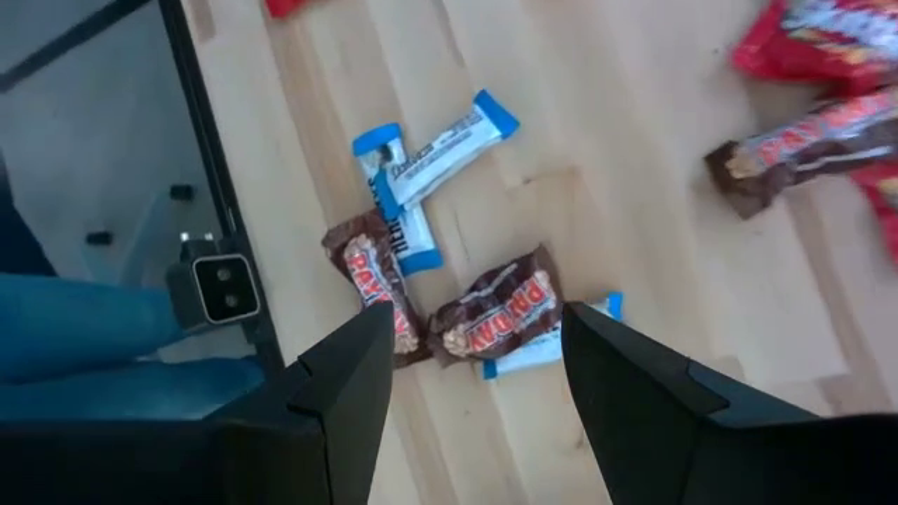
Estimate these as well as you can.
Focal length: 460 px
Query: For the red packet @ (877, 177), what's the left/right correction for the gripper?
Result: 0.190 metres to the right.
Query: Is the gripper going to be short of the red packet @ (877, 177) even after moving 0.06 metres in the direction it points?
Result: Yep.
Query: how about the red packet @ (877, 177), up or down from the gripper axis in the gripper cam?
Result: Up.
